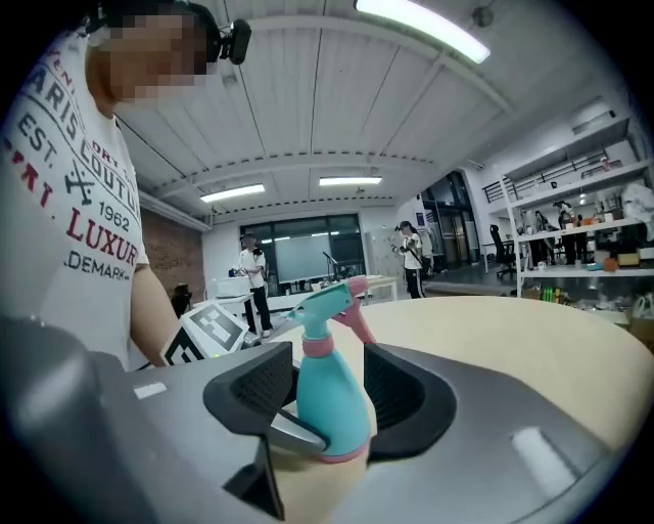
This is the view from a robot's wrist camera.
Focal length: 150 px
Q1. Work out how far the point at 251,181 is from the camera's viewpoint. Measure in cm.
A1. Roughly 269.7 cm from the viewpoint.

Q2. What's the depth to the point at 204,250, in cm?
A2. Around 378.3 cm.

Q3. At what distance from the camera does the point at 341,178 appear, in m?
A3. It's 2.525 m away.

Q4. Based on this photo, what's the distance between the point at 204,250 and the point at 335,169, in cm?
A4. Looks like 411.8 cm.

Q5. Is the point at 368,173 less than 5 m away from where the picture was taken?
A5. Yes

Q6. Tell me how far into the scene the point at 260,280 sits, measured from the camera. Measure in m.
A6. About 2.387 m from the camera.

